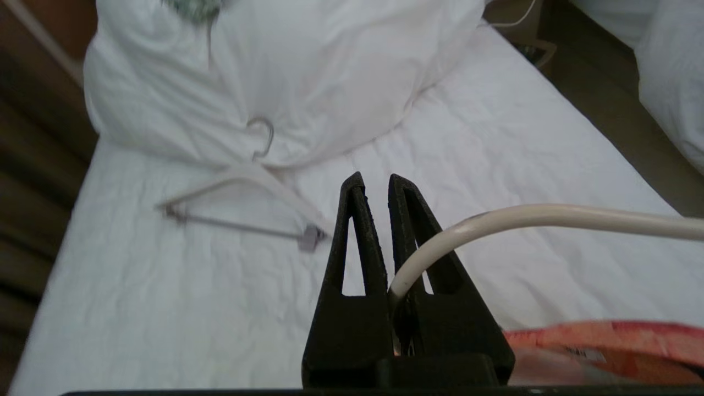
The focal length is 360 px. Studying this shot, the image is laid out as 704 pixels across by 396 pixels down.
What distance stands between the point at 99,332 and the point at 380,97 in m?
0.707

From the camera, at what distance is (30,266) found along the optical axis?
3.950 feet

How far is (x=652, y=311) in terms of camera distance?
46.0cm

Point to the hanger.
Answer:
(550, 218)

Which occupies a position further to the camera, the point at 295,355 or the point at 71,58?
the point at 71,58

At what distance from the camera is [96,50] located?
33.95 inches

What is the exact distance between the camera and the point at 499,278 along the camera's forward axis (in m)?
0.536

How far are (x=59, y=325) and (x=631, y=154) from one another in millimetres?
1684

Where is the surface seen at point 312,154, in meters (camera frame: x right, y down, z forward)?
(-0.090, -0.092, 0.747)

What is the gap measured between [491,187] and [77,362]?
80.4cm

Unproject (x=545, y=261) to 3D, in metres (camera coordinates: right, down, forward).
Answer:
(0.287, 0.095, 0.532)

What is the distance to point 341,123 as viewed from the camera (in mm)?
731

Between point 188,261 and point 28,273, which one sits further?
point 28,273

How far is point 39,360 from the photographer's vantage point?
64.3 centimetres

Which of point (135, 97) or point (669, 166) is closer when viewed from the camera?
point (135, 97)

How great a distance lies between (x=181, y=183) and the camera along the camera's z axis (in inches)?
33.37

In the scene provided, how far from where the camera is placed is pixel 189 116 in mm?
774

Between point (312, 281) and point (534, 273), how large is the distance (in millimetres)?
356
